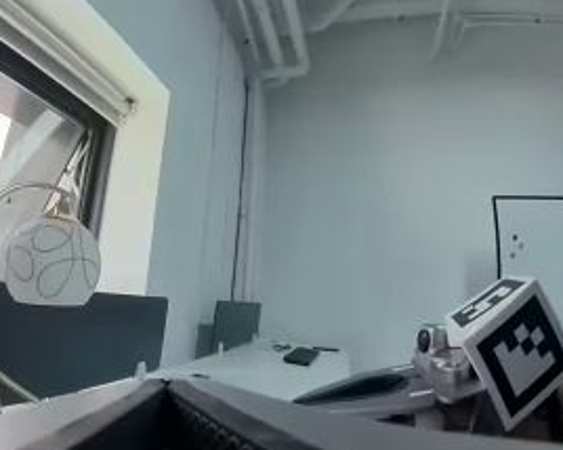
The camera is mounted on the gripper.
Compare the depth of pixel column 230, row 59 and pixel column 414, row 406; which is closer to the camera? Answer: Pixel column 414, row 406.
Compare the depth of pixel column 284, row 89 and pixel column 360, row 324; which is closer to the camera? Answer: Pixel column 360, row 324.
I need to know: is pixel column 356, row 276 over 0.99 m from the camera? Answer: Yes.
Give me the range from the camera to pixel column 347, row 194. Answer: 2.29 m.
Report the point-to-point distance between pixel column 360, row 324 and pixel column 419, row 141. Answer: 1.32 m.
